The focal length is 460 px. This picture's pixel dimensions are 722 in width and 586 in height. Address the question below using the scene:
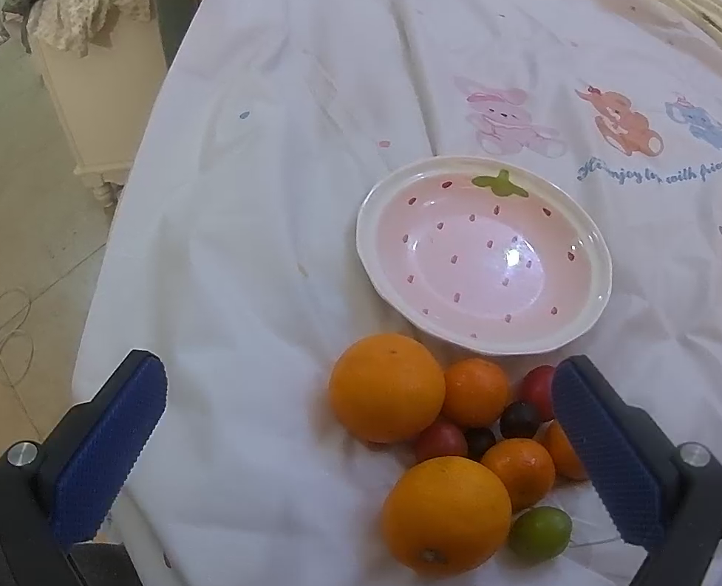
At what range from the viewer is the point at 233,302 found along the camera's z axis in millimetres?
279

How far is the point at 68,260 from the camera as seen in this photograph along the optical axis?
904 millimetres

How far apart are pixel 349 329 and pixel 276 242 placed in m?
0.08

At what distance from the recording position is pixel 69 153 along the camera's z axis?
1120 mm

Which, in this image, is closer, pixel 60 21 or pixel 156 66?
pixel 60 21

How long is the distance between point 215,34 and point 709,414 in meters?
0.58

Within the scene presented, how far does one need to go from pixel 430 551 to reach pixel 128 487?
16.1 centimetres

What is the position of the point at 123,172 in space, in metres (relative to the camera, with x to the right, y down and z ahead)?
(-0.536, -0.257, 0.900)

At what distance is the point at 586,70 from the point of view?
53.6 cm

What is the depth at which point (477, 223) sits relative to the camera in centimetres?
37.0

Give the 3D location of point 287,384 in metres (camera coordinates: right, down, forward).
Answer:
(-0.042, 0.053, 0.257)

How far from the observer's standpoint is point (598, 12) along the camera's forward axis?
692 mm

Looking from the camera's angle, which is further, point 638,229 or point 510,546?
point 638,229

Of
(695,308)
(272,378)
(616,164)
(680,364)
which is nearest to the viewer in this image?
(272,378)

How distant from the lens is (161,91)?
391 mm

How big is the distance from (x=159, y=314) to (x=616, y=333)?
1.062 feet

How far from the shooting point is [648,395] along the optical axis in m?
0.27
